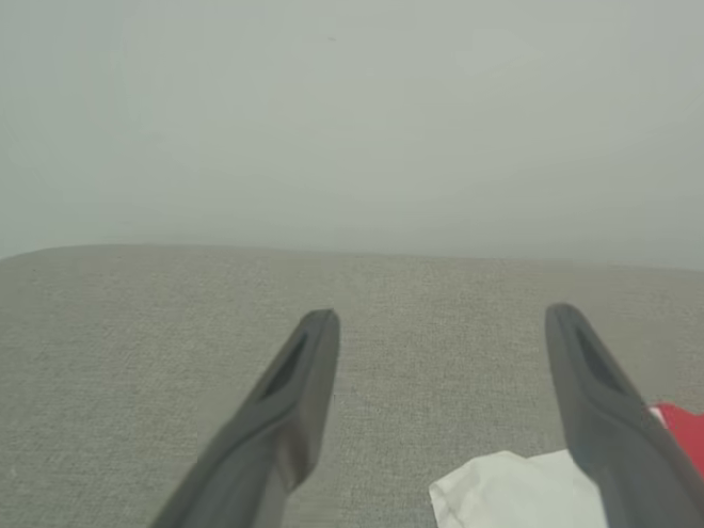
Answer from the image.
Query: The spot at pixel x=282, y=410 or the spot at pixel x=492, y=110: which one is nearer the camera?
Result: The spot at pixel x=282, y=410.
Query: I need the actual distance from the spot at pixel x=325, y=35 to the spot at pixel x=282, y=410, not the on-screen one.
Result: Approximately 21.9 in.
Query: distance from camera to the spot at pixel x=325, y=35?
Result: Approximately 22.4 in.
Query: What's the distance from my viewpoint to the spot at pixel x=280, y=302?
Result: Approximately 16.3 in.
